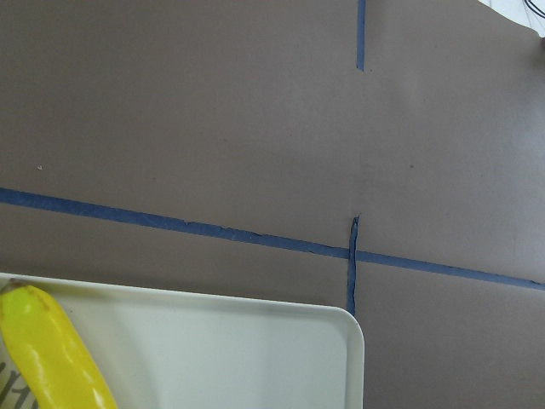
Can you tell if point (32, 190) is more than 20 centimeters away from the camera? Yes.
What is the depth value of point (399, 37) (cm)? 47.7 centimeters.
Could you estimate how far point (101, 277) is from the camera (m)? 0.284 meters.
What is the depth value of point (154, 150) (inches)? 12.5 inches.
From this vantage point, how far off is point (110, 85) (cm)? 31.2 centimeters.
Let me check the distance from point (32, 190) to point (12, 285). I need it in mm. 67 millimeters.
